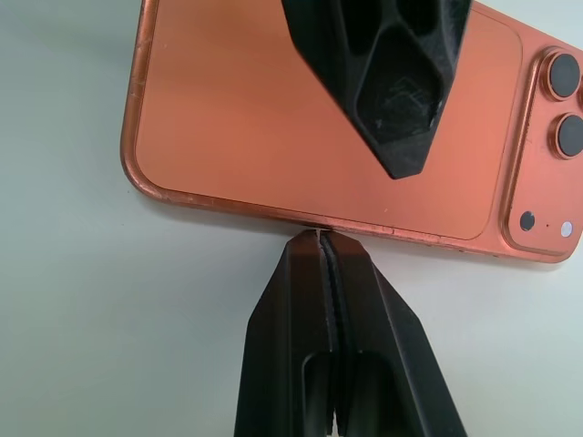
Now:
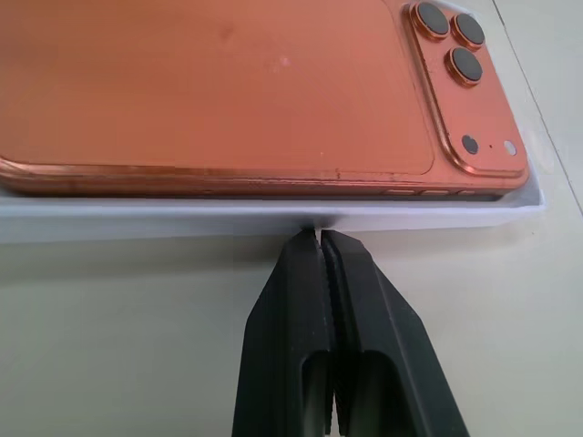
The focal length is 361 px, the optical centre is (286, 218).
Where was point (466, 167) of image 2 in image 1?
moved
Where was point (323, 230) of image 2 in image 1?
on the gripper
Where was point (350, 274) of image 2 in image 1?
on the gripper
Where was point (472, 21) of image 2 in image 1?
out of view
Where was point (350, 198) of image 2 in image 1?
moved
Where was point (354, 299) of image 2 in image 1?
on the gripper
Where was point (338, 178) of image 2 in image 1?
moved
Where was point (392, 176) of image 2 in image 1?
moved
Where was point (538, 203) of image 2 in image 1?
out of view
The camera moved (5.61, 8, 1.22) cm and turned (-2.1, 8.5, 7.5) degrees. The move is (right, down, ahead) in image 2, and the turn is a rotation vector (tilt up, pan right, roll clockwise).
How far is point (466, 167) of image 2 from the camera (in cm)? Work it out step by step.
In image 1: it moved, so can't triangulate
Depth by eye ≈ 11.0 cm
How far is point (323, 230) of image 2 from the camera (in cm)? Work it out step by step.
In image 1: it moves with the camera, so can't triangulate
Depth by eye ≈ 9.0 cm
